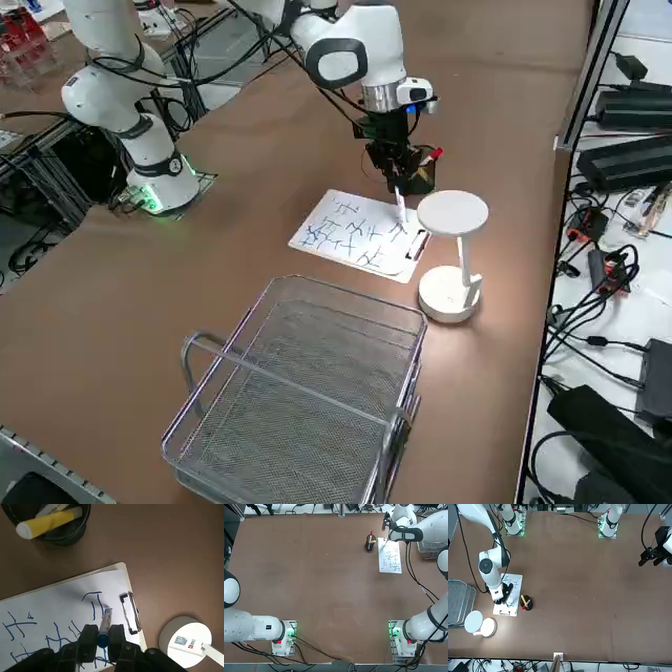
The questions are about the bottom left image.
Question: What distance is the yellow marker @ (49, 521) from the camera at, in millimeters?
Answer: 152 mm, roughly.

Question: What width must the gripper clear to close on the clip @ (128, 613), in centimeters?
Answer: 3.0 cm wide.

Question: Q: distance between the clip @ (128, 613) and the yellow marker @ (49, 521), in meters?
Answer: Around 0.215 m.

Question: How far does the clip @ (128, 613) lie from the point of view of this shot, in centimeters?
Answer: About 29.0 cm.

